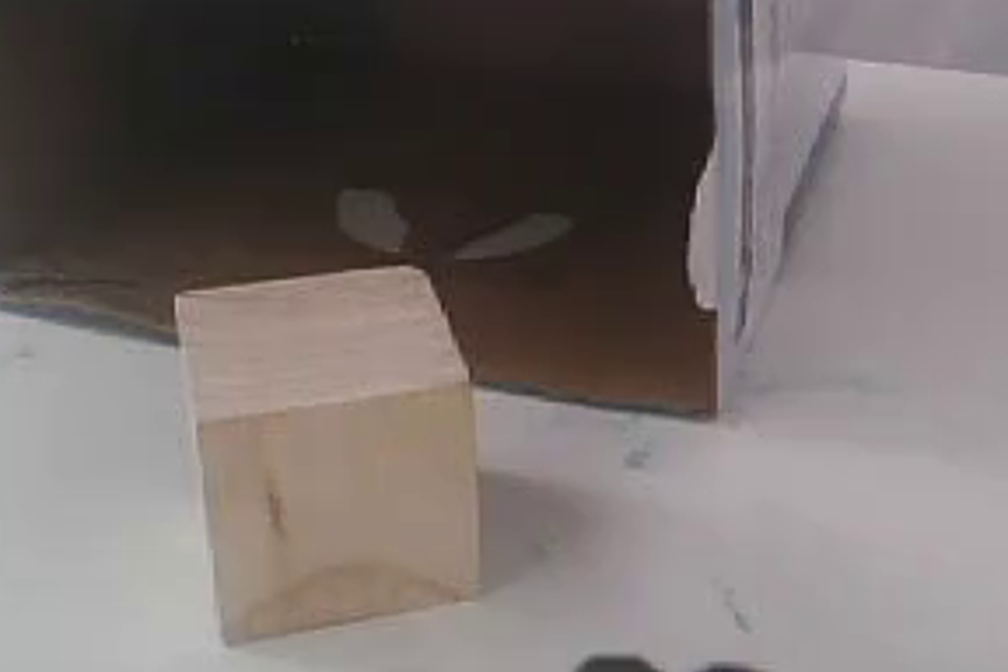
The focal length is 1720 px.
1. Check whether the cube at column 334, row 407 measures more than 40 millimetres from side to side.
Yep.
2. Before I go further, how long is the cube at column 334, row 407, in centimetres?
8.3 centimetres.
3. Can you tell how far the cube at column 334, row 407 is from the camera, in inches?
14.7 inches.
